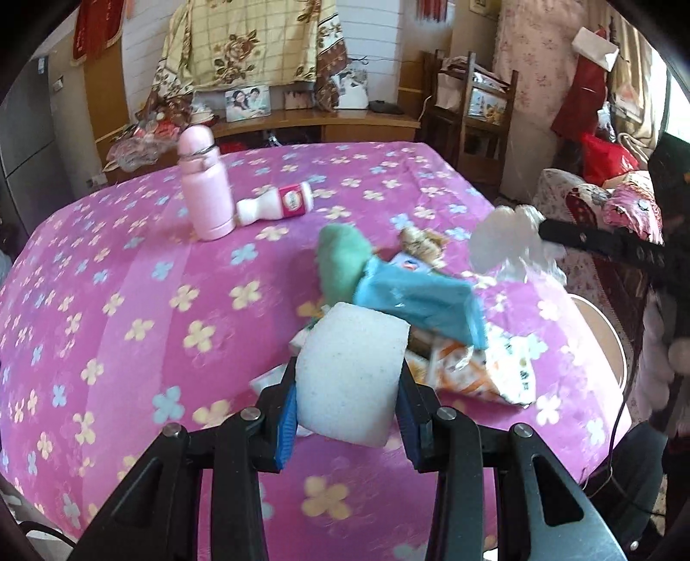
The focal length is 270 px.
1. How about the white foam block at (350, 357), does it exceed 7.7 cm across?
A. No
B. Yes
A
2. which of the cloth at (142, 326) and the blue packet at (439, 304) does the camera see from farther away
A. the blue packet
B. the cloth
B
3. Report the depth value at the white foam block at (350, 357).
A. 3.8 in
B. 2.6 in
A
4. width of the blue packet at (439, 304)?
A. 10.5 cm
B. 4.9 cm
B
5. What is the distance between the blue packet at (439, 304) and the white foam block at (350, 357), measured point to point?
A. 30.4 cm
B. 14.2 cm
B
